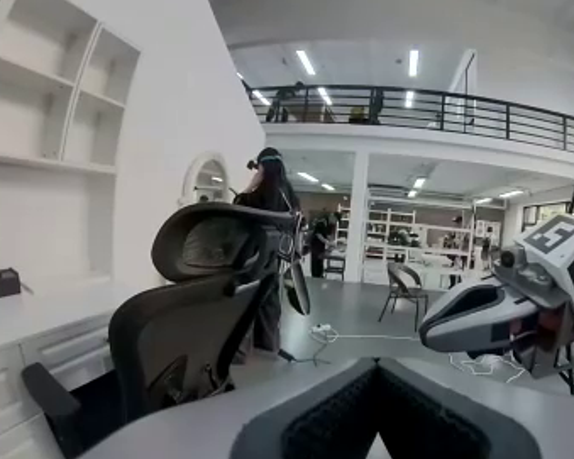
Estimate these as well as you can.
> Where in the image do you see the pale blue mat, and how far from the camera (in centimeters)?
I can't tell, because I don't see any pale blue mat.
> Point to the office chair.
(187, 319)
